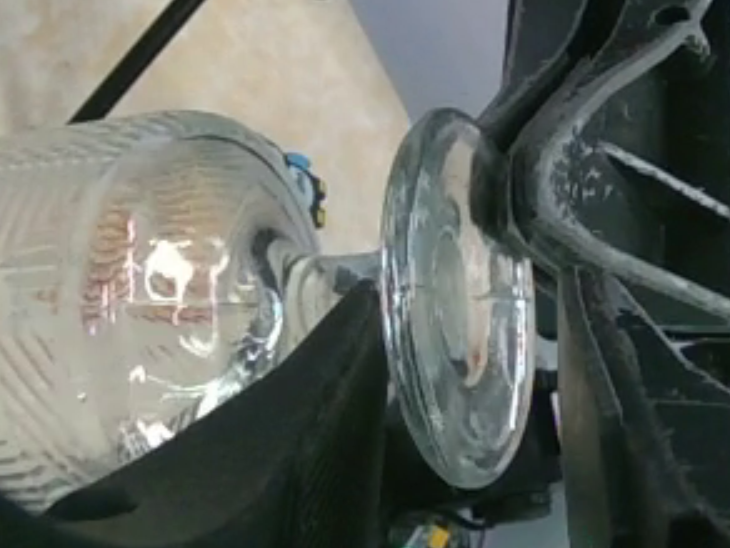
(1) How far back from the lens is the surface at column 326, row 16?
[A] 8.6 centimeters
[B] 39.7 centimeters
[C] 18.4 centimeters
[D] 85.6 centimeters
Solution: D
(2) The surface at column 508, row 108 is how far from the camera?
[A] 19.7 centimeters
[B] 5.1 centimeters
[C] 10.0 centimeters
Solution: A
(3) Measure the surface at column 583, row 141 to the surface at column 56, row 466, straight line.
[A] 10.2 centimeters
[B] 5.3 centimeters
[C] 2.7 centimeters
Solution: A
